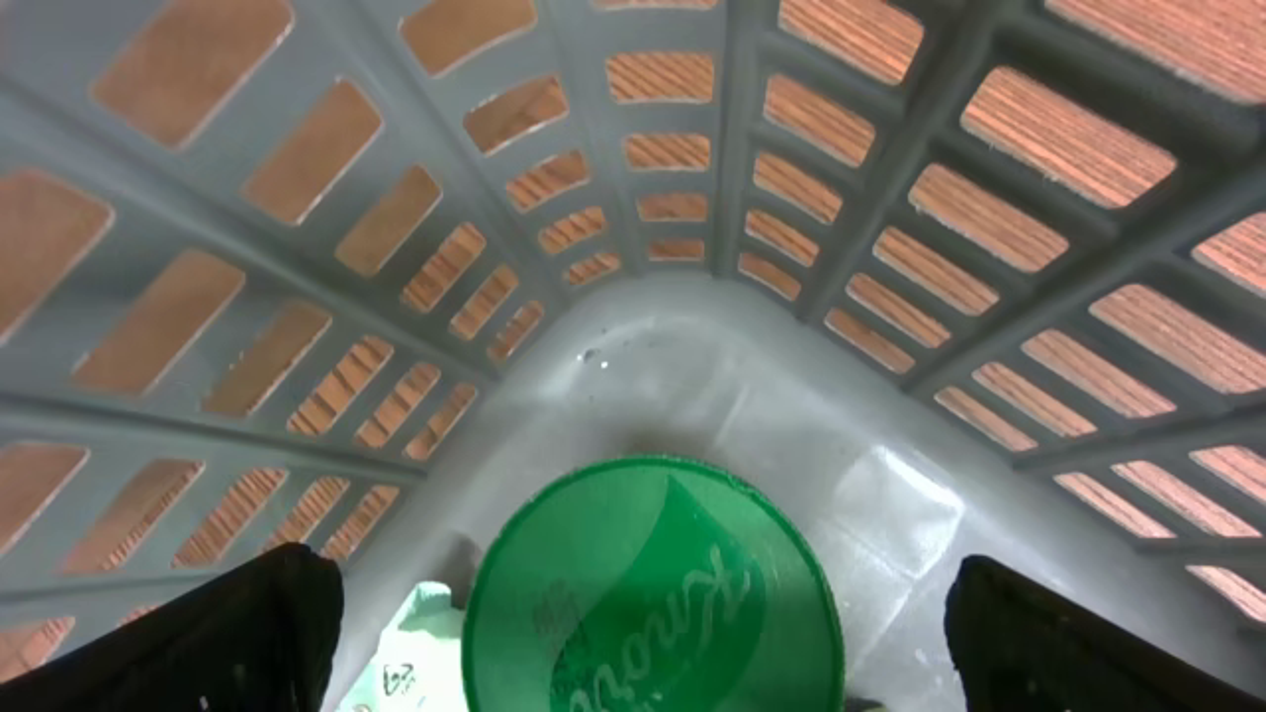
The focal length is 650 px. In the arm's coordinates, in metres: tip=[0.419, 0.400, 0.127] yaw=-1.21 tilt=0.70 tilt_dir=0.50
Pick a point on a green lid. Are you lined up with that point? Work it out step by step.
Green lid: at (653, 604)
Spot straight below the gripper: (642, 573)
Error right in the picture ≈ 0.002 m
Error up in the picture ≈ -0.005 m
Picture right, in the arm's axes = (cos(yaw), sin(yaw)) = (cos(-1.21), sin(-1.21)) = (0.353, -0.936)
Picture up, in the arm's axes = (-sin(yaw), cos(yaw)) = (0.936, 0.353)
Move = error right * picture right + error up * picture up = 0.002 * (0.353, -0.936) + (-0.005) * (0.936, 0.353) = (-0.004, -0.004) m
Goal = tip + move = (0.419, 0.400) + (-0.004, -0.004) = (0.415, 0.396) m
Length of the move = sqrt((-0.004)^2 + (-0.004)^2) = 0.006 m
Lined up (within 0.02 m)? 0.006 < 0.02, so yes
